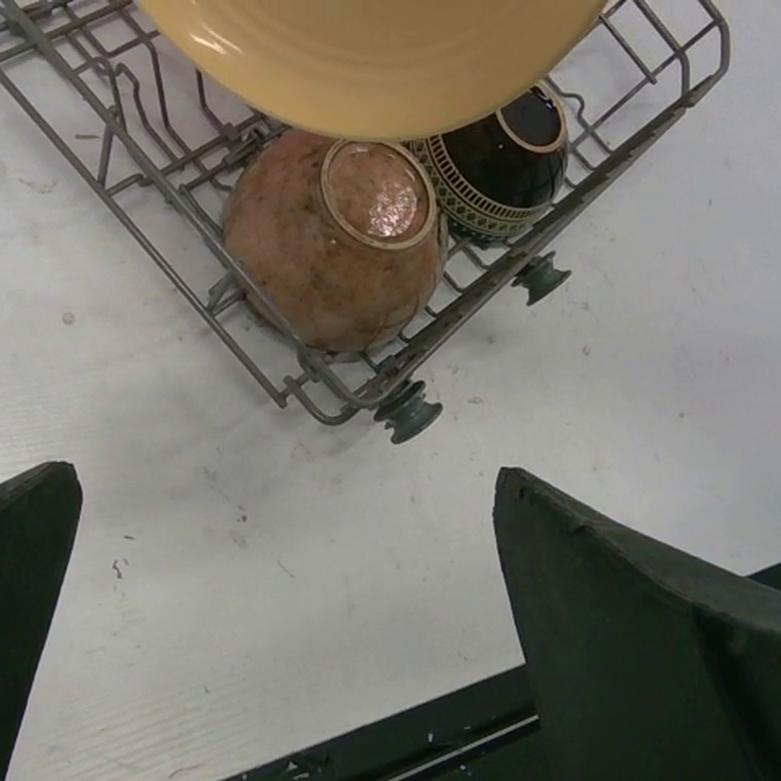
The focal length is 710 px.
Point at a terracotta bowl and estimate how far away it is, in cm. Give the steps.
Position in the image: (334, 239)
Edge pixels: (274, 144), (411, 318)
Apparent size = sqrt((411 - 274)**2 + (318 - 144)**2) = 221 px
Actual size ~ 11.6 cm
Distance = focal length * actual size / apparent size = 710 * 11.6 / 221 = 37.3 cm
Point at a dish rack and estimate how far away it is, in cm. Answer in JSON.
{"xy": [113, 57], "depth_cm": 41.1}
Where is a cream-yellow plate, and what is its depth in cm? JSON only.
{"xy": [362, 69], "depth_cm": 25.3}
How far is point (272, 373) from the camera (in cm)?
39.8
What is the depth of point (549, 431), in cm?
45.6
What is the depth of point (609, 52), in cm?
57.6
